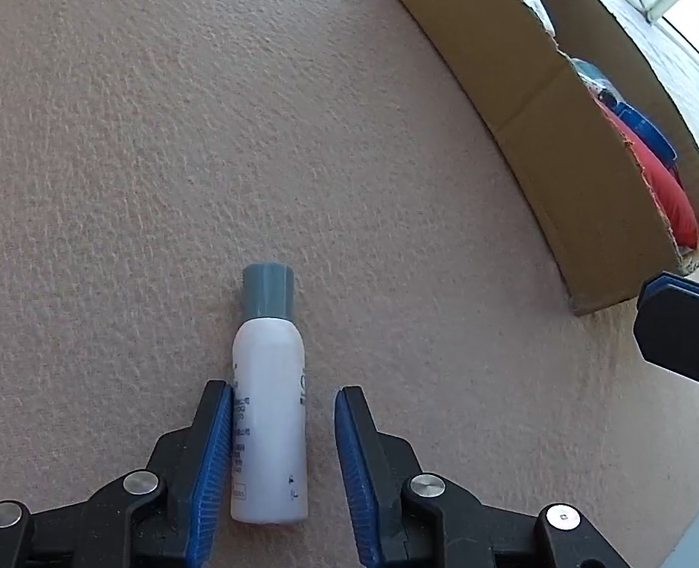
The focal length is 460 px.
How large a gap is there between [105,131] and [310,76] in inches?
3.59

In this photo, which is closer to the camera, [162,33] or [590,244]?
[162,33]

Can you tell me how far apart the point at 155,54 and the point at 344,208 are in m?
0.098

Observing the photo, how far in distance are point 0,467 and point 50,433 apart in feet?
0.062

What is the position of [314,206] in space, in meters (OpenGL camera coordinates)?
(-0.012, 0.028, -0.161)

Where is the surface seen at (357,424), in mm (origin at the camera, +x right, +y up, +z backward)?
(2, -33, -105)

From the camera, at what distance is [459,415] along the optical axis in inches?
6.30

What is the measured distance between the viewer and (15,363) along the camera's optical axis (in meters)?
0.101

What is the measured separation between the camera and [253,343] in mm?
120

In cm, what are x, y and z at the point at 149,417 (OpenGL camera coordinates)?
(-5.5, -3.8, -11.4)

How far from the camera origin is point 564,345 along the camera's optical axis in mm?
199

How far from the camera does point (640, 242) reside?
0.555 feet

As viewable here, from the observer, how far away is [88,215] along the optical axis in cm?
12.4

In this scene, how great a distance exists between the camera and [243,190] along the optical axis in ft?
0.496

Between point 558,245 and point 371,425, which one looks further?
point 558,245

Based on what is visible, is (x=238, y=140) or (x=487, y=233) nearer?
(x=238, y=140)

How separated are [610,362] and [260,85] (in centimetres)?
21.7

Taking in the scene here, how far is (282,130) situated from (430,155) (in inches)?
2.75

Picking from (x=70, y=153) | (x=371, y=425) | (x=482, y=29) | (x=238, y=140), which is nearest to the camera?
(x=371, y=425)

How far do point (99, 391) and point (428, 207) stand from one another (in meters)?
0.141

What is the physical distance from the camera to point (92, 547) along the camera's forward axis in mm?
55

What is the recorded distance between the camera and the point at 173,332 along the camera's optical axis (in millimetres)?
126

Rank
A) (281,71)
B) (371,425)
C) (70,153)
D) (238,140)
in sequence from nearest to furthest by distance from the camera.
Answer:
(371,425)
(70,153)
(238,140)
(281,71)
